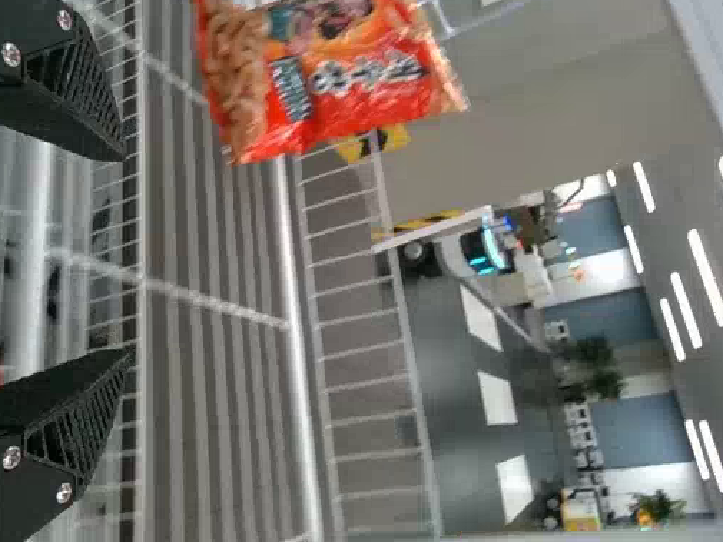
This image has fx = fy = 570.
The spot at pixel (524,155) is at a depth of 75.9 in.
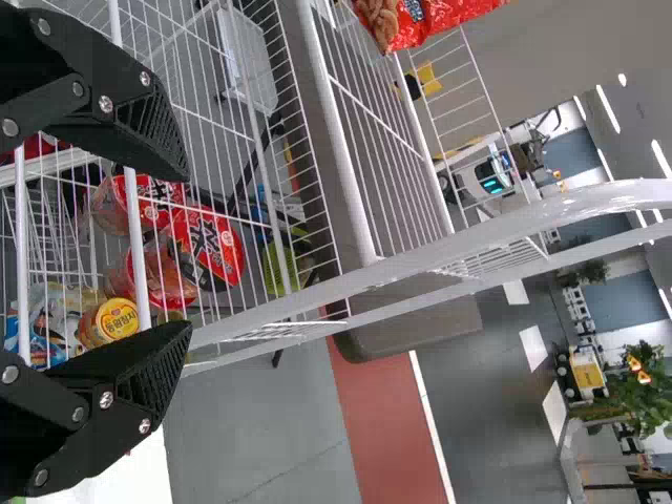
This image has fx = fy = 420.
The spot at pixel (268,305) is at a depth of 13.3 in.
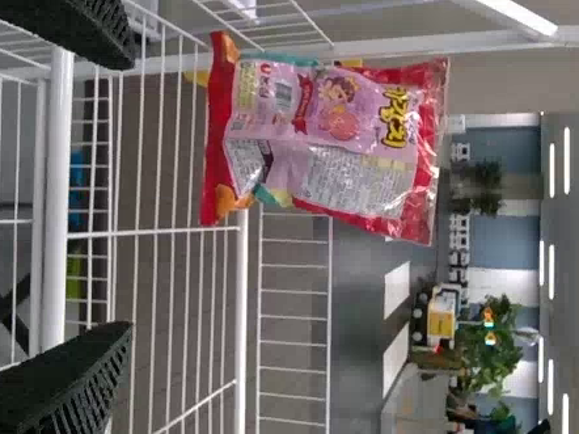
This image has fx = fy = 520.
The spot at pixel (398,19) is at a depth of 59.4 in.
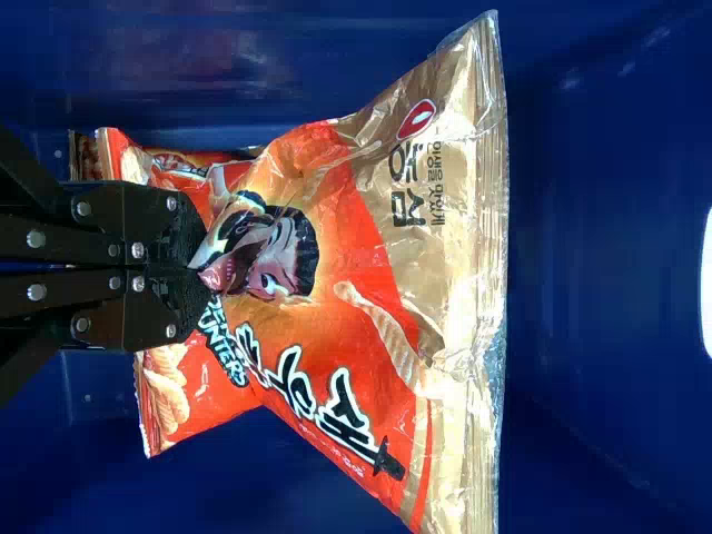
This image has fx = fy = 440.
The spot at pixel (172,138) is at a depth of 10.0 in.
